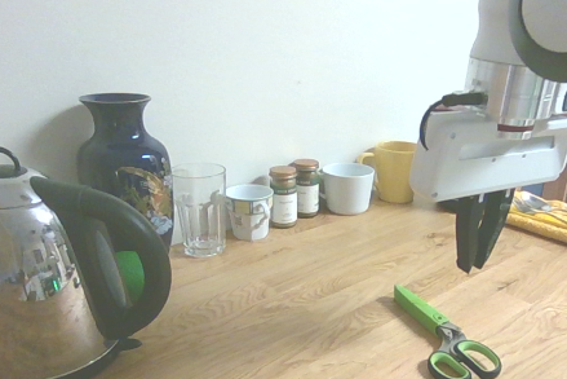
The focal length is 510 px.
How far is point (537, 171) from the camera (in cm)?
54.1
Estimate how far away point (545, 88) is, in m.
0.46
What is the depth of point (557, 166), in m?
0.56
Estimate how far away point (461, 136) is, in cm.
46.0
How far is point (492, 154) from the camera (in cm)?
49.3
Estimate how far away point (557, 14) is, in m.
0.33
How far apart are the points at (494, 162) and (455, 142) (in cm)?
6.1
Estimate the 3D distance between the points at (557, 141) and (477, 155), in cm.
11.9
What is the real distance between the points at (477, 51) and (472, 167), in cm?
10.6
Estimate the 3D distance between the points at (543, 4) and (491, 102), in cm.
13.8
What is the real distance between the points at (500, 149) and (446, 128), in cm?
8.0
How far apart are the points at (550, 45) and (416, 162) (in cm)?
16.8
